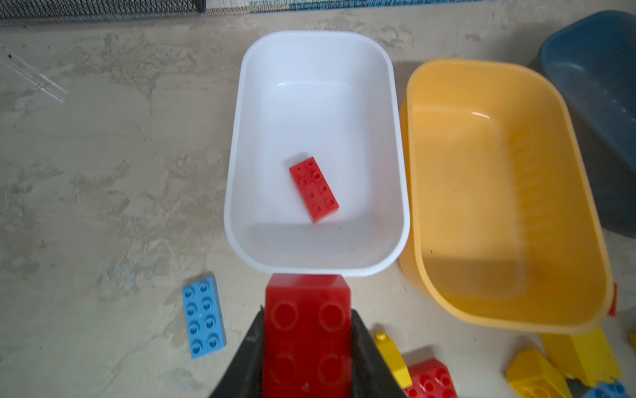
Sliding the blue brick at [204, 319] straight sideways out of the frame, which way is the shorter trip, right or left?
left
Left or right: which direction should I push the blue brick at [204, 319] to close its gap with the photo's centre line?
right
Does the blue brick at [204, 319] miss out on being the more distant of it and the red block at [308, 301] from the lens?
no
